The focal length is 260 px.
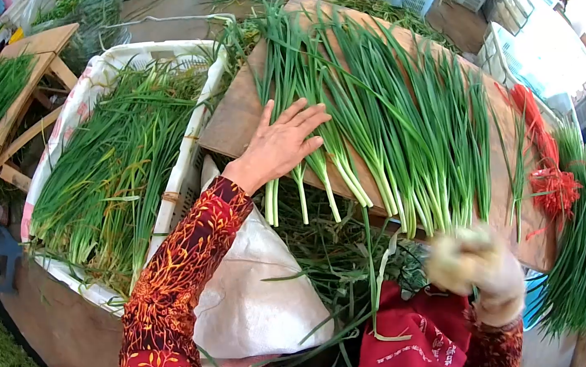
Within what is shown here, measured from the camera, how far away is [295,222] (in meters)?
0.563

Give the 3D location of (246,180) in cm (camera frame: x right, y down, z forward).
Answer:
(-5.3, -0.3, 29.5)

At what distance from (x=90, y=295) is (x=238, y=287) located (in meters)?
0.344

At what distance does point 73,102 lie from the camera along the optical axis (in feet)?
1.633

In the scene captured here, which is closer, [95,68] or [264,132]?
[264,132]

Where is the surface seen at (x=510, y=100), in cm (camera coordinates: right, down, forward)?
(58.1, -21.5, 46.4)

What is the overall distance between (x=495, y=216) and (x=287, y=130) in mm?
399

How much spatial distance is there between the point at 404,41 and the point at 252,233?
51.6 cm

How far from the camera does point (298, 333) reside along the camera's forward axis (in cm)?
31.7

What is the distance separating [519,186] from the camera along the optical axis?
37.3cm

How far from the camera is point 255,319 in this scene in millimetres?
311

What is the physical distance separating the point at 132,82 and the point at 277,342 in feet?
2.626

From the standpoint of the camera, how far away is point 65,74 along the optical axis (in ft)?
1.938

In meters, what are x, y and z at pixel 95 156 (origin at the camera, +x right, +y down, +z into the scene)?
(-0.523, -0.071, 0.531)

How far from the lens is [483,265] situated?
14.6cm

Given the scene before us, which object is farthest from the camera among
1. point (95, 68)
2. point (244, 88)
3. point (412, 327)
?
point (95, 68)

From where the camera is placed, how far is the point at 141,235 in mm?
416

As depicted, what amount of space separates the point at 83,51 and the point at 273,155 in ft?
4.181

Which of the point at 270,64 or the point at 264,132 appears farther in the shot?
the point at 270,64

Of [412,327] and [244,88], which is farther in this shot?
[244,88]

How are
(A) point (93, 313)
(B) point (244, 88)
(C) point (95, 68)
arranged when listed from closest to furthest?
(B) point (244, 88), (C) point (95, 68), (A) point (93, 313)

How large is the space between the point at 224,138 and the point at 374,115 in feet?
0.782

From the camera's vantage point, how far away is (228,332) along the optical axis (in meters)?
0.296
